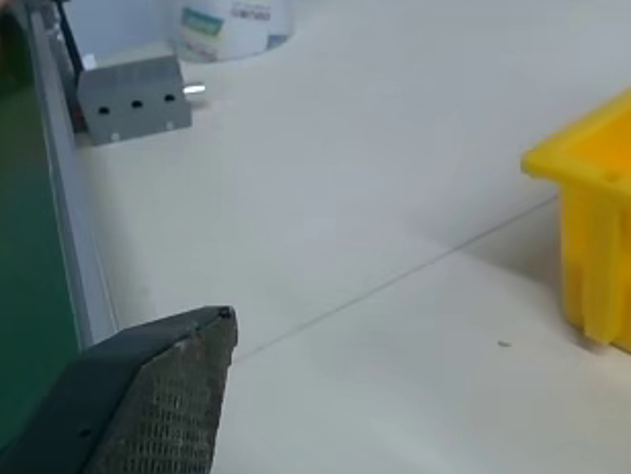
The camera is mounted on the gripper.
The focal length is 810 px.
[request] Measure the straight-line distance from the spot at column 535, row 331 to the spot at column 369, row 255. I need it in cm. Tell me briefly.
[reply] Close to 9.2 cm.
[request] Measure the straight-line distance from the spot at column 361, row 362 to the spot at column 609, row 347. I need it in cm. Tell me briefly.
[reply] Close to 9.2 cm.
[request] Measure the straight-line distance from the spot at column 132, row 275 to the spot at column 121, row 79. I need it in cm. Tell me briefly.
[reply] Close to 16.6 cm.
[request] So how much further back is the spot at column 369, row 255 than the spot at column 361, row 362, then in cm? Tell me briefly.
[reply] 6.1 cm farther.
